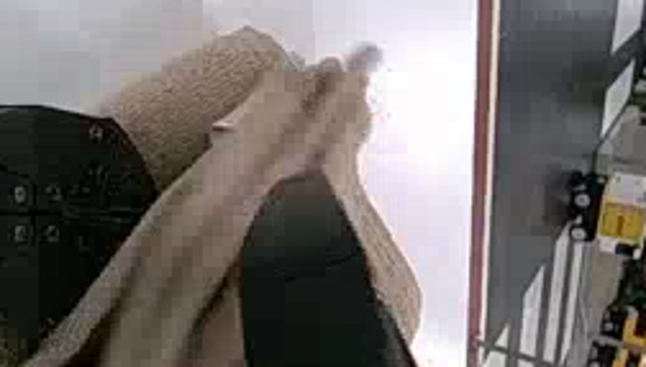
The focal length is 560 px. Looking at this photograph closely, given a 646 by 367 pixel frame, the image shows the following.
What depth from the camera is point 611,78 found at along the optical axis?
513.5 centimetres

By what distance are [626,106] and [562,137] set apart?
264.9 cm

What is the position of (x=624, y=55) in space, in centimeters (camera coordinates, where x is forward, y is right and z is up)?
(548.0, 299.1, 127.0)

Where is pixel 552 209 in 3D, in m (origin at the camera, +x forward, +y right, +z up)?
(4.218, 1.766, -0.200)

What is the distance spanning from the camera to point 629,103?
6.21 meters

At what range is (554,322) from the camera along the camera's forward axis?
5.01m

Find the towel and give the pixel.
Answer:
[178,332]

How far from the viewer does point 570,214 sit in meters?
4.81

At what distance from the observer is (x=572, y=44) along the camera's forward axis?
12.587 ft

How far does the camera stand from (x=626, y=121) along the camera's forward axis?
20.692 feet

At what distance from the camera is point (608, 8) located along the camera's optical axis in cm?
456.3

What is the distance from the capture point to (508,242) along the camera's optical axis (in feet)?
11.46
